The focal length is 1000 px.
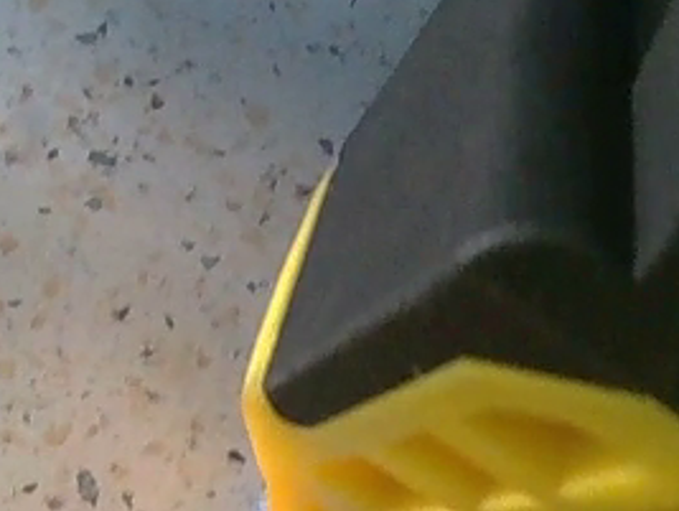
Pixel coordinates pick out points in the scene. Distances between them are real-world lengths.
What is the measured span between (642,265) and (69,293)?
0.310 feet

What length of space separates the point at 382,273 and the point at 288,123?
3.70 inches

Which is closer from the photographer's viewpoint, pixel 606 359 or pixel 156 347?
pixel 606 359

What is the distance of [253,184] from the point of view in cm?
15.1

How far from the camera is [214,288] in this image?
0.141 metres

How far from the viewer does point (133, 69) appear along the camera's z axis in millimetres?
152

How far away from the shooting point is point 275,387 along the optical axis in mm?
78

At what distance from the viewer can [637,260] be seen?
0.181 ft

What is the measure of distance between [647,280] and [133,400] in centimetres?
8.9

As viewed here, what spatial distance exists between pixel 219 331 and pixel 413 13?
0.232ft

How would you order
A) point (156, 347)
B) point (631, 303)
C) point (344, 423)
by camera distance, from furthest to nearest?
point (156, 347), point (344, 423), point (631, 303)

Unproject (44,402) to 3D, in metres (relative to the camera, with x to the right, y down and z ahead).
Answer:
(-0.038, 0.019, 0.125)

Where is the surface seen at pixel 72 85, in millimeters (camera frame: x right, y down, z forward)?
(-39, -24, 147)

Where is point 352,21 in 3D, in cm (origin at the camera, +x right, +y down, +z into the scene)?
(0.2, -3.8, 17.2)

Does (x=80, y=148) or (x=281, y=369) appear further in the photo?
(x=80, y=148)

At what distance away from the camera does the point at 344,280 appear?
0.246 ft

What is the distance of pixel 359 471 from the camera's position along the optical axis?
8.6 centimetres

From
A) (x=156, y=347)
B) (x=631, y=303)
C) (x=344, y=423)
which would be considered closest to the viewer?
(x=631, y=303)

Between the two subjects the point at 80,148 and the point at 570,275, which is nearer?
the point at 570,275

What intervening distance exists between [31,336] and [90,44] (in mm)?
47

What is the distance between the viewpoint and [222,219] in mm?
147

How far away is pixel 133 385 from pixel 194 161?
0.119 feet

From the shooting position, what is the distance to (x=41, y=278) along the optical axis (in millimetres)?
133
